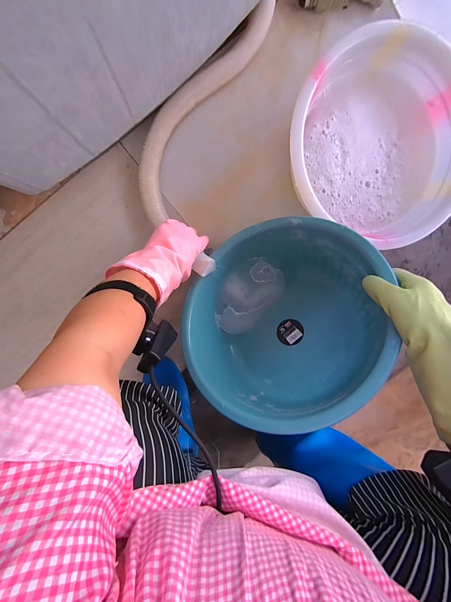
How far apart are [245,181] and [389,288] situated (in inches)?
14.50

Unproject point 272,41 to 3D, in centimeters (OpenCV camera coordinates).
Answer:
(9.4, -51.8, 51.7)

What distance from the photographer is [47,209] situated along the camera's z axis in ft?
1.65

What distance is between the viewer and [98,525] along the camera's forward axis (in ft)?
0.49

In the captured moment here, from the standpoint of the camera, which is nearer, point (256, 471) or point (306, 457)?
point (256, 471)

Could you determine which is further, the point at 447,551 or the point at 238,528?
the point at 447,551

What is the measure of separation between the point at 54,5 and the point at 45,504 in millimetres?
357

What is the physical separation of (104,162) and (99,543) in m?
0.57

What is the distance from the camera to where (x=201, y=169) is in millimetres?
533

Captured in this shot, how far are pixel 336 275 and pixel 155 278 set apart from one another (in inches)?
13.41

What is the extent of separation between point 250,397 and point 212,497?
19.8cm

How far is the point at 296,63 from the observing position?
1.709ft

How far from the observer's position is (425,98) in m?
0.48

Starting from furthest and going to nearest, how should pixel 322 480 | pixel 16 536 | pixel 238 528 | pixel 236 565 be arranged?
pixel 322 480
pixel 238 528
pixel 236 565
pixel 16 536

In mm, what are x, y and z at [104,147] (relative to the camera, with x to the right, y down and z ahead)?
(-204, -260, 437)

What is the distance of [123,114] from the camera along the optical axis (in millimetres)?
396

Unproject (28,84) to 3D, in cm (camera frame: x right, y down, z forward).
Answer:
(-19.3, -21.2, 25.3)

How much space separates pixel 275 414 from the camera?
0.39 meters

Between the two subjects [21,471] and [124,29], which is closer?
[21,471]

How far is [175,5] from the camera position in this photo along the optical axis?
11.58 inches

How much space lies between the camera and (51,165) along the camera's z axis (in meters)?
0.39

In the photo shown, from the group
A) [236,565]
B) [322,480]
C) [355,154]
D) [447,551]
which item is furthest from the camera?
[355,154]

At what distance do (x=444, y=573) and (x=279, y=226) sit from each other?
46.3cm
